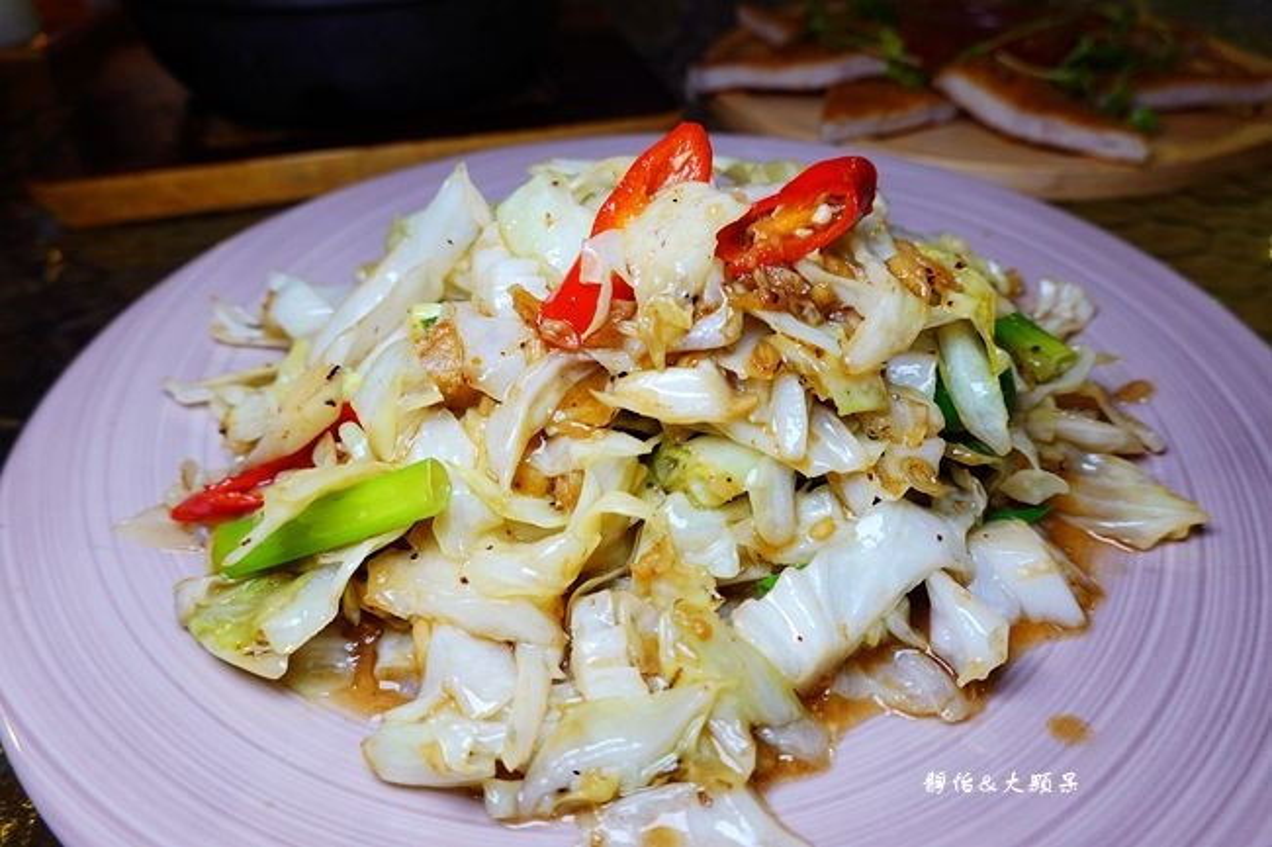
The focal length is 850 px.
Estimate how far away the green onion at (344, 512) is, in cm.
16.1
